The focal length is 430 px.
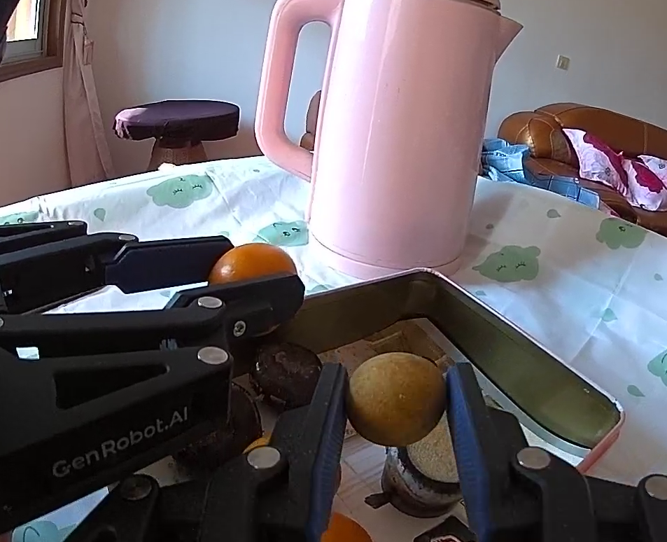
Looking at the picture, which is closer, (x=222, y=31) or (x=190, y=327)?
(x=190, y=327)

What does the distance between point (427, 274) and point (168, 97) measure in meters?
2.35

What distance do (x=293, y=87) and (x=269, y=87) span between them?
2099 mm

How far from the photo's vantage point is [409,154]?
29.3 cm

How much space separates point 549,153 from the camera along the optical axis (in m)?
2.14

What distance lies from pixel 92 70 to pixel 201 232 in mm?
2144

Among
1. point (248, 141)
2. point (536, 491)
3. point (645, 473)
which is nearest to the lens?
point (536, 491)

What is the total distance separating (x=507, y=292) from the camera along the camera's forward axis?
0.32 m

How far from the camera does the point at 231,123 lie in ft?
6.01

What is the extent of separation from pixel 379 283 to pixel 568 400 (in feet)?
0.39

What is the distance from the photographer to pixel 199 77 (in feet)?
6.96

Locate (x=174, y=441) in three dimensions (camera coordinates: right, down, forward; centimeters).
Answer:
(-3.4, 3.5, 8.0)

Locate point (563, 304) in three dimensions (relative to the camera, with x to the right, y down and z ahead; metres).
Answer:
(0.186, 0.029, 0.313)

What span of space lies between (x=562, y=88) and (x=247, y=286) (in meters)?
3.00

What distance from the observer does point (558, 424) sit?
190mm

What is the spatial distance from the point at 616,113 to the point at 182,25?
2.81 m

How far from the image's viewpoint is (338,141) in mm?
316

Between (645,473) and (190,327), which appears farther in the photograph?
(645,473)

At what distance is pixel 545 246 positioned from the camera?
13.82 inches

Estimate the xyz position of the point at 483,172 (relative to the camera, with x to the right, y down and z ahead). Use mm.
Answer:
(461, -307, 1250)

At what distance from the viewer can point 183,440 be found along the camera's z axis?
82mm

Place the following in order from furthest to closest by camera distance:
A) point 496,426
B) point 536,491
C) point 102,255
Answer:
1. point 102,255
2. point 496,426
3. point 536,491

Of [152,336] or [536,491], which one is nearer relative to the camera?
[536,491]
